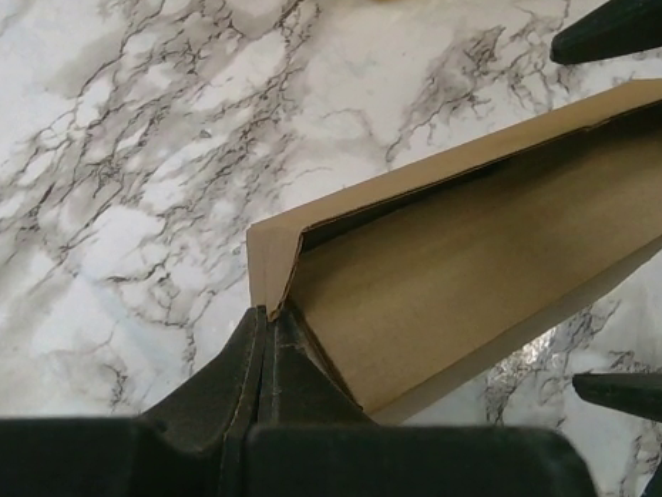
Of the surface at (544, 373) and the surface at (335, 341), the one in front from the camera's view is the surface at (335, 341).
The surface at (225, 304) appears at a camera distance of 26.2 centimeters.
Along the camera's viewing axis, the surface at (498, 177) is 18.9 centimeters out.
